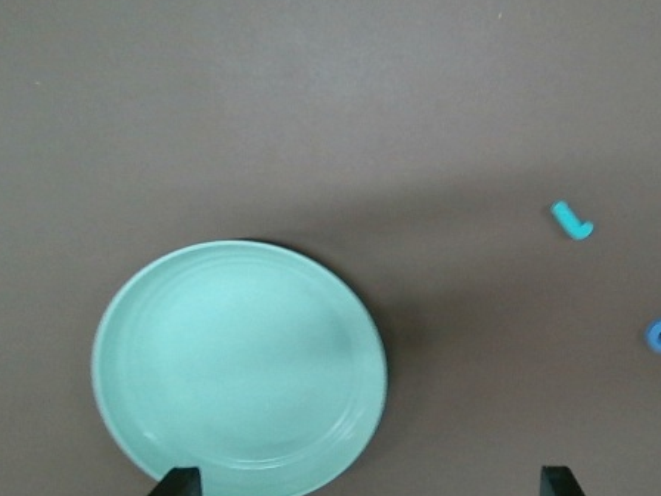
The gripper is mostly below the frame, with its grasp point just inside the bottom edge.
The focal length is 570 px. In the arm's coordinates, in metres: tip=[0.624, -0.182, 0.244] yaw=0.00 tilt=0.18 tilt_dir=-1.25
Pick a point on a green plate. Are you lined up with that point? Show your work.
Green plate: at (239, 374)
Spot straight below the gripper: (374, 260)
Error right in the picture ~ -0.100 m
Error up in the picture ~ -0.080 m
Picture right, in the arm's axes = (cos(yaw), sin(yaw)) = (cos(0.00), sin(0.00)) = (1.000, 0.000)
Picture up, in the arm's axes = (-sin(yaw), cos(yaw)) = (0.000, 1.000)
Move = error right * picture right + error up * picture up = -0.100 * (1.000, 0.000) + (-0.080) * (0.000, 1.000) = (-0.100, -0.080) m
New position = tip + move = (0.624, -0.182) + (-0.100, -0.080) = (0.524, -0.262) m
Length of the move = sqrt((-0.100)**2 + (-0.080)**2) = 0.128 m
Lined up (within 0.02 m)? 0.128 >= 0.02, so no
